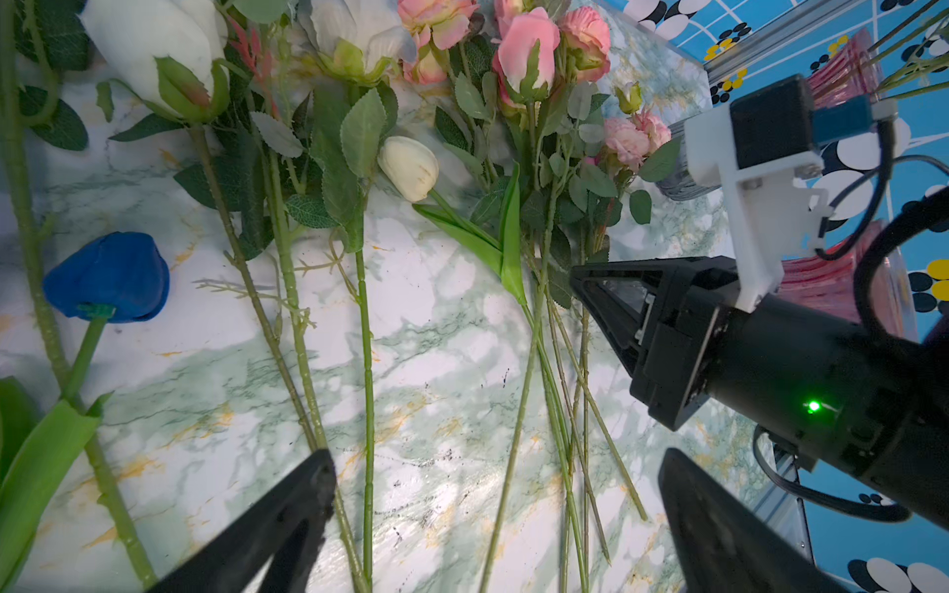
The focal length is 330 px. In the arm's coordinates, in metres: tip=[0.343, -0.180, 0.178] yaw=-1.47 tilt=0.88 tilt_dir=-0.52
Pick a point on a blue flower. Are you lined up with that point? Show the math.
Blue flower: pixel (116, 273)
Where the gripper would land if it went straight down: (353, 401)
Gap right in the picture ≈ -0.115 m
Gap up in the picture ≈ 0.064 m
Picture right, in the arm's axes = (cos(yaw), sin(yaw)) = (cos(-1.47), sin(-1.47)) = (0.101, -0.995)
Picture up, in the arm's axes = (-sin(yaw), cos(yaw)) = (0.995, 0.101)
Move = gap right × picture right + gap up × picture up = -0.115 × (0.101, -0.995) + 0.064 × (0.995, 0.101) = (0.052, 0.121) m
Target = tip + move = (0.343, -0.180) + (0.052, 0.121) = (0.395, -0.059) m
Distance to move = √(0.052² + 0.121²) = 0.132 m
Lined up (within 0.02 m)? 0.132 ≥ 0.02, so no
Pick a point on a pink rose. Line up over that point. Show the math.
Pink rose: pixel (627, 141)
Where the gripper would land if it went straight down: (353, 401)
Gap right in the picture ≈ 0.242 m
Gap up in the picture ≈ 0.236 m
Picture right, in the arm's axes = (cos(yaw), sin(yaw)) = (cos(-1.47), sin(-1.47)) = (0.101, -0.995)
Picture up, in the arm's axes = (-sin(yaw), cos(yaw)) = (0.995, 0.101)
Move = gap right × picture right + gap up × picture up = 0.242 × (0.101, -0.995) + 0.236 × (0.995, 0.101) = (0.259, -0.217) m
Target = tip + move = (0.343, -0.180) + (0.259, -0.217) = (0.602, -0.397) m
Distance to move = √(0.259² + (-0.217)²) = 0.338 m
Lined up to begin with (within 0.02 m)? 0.338 ≥ 0.02, so no
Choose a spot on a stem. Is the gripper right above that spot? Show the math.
Stem: pixel (361, 264)
Where the gripper would land if it went straight down: (353, 401)
Gap right in the picture ≈ -0.004 m
Gap up in the picture ≈ 0.087 m
Picture right, in the arm's axes = (cos(yaw), sin(yaw)) = (cos(-1.47), sin(-1.47)) = (0.101, -0.995)
Picture up, in the arm's axes = (-sin(yaw), cos(yaw)) = (0.995, 0.101)
Move = gap right × picture right + gap up × picture up = -0.004 × (0.101, -0.995) + 0.087 × (0.995, 0.101) = (0.086, 0.013) m
Target = tip + move = (0.343, -0.180) + (0.086, 0.013) = (0.429, -0.167) m
Distance to move = √(0.086² + 0.013²) = 0.087 m
Lined up (within 0.02 m)? 0.087 ≥ 0.02, so no
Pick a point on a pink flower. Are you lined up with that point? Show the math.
Pink flower: pixel (584, 27)
Where the gripper would land if it went straight down: (353, 401)
Gap right in the picture ≈ 0.127 m
Gap up in the picture ≈ 0.266 m
Picture right, in the arm's axes = (cos(yaw), sin(yaw)) = (cos(-1.47), sin(-1.47)) = (0.101, -0.995)
Picture up, in the arm's axes = (-sin(yaw), cos(yaw)) = (0.995, 0.101)
Move = gap right × picture right + gap up × picture up = 0.127 × (0.101, -0.995) + 0.266 × (0.995, 0.101) = (0.277, -0.099) m
Target = tip + move = (0.343, -0.180) + (0.277, -0.099) = (0.620, -0.279) m
Distance to move = √(0.277² + (-0.099)²) = 0.294 m
Lined up (within 0.02 m)? 0.294 ≥ 0.02, so no
